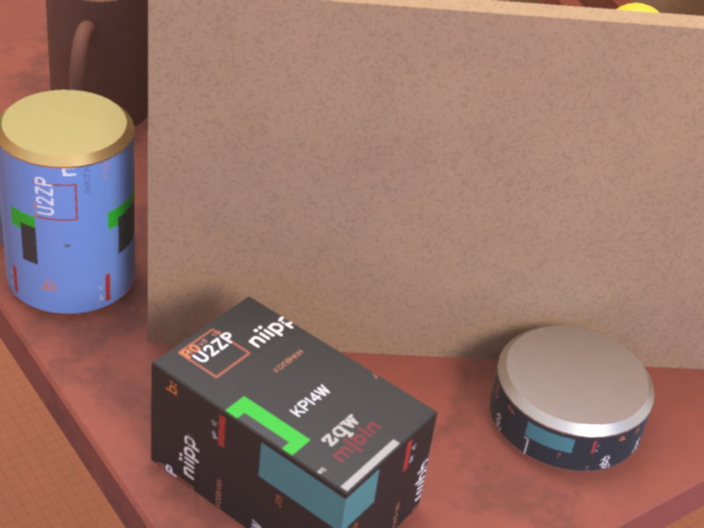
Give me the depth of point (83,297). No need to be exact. Relative to the camera, point (83,297) sits at a depth of 0.72 m.
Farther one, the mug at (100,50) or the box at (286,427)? Between the mug at (100,50) and the box at (286,427), the object deeper in the scene is the mug.
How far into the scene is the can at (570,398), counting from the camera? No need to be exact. The depth of the can at (570,398) is 0.66 m.
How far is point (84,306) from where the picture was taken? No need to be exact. Measured from the camera, point (84,306) is 0.72 m away.
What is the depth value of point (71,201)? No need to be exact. From the viewpoint of this photo, point (71,201) is 0.67 m away.
